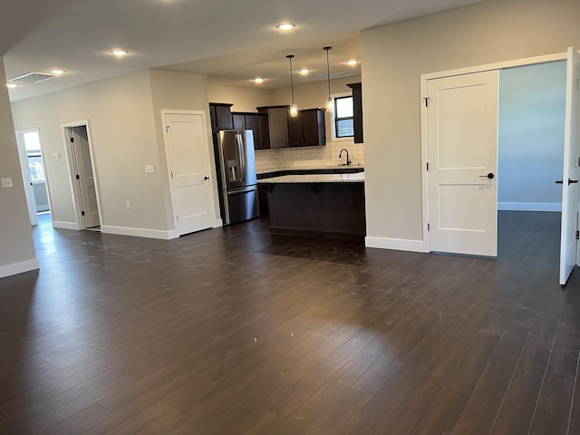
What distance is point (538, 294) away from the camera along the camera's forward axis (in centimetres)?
342

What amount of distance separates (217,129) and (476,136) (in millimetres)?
4848

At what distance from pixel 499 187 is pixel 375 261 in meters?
4.04

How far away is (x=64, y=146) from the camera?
7930 millimetres

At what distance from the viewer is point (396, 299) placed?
3.50 metres

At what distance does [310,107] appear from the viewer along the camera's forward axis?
909 cm

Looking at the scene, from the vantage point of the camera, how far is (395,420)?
1.98 meters

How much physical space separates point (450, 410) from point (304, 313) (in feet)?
4.90

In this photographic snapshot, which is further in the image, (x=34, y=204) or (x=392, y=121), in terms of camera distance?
(x=34, y=204)

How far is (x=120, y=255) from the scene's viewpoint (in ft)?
19.3

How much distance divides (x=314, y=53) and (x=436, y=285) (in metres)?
4.05

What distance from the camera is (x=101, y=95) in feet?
23.1

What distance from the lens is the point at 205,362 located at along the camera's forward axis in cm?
266

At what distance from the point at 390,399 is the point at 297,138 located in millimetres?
7421

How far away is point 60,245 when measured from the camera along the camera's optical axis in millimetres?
6902

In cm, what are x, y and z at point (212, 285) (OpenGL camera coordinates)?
(-80, -70, -425)

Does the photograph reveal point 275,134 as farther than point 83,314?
Yes

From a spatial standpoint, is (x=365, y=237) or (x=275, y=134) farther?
(x=275, y=134)

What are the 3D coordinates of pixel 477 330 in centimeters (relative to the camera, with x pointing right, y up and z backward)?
(130, -78, -285)

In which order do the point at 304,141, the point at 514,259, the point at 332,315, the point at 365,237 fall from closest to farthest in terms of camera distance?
the point at 332,315 < the point at 514,259 < the point at 365,237 < the point at 304,141

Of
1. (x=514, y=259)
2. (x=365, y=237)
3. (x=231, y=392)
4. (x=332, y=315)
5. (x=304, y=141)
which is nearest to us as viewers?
(x=231, y=392)

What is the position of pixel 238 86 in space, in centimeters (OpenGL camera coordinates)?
(-110, 282, -886)

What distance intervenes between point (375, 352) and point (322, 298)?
104cm
